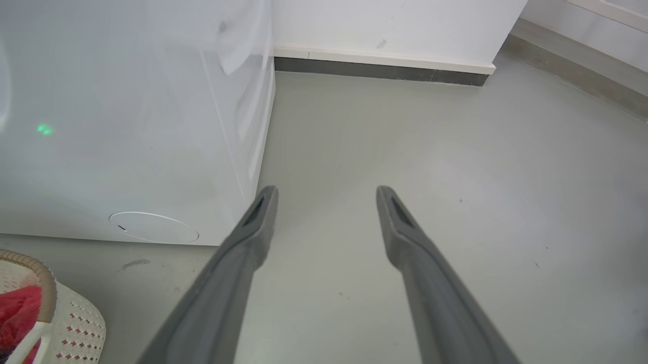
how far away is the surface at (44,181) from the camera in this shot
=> 10.1 inches.
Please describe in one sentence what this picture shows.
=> The picture shows two grey gripper fingers above a plain grey floor, with a large white appliance on the left, a light-coloured perforated basket holding red fabric in the lower left corner, and white surfaces with darker strips at their base in the background.
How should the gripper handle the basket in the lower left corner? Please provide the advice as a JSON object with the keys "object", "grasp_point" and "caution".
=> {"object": "basket", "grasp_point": "the upper rim", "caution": "Grip firmly but gently, and keep the basket upright so that its contents do not spill."}
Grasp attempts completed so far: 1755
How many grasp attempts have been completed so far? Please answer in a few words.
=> 1755 grasp attempts.
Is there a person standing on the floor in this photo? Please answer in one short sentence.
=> No, there is no person visible in the photo.
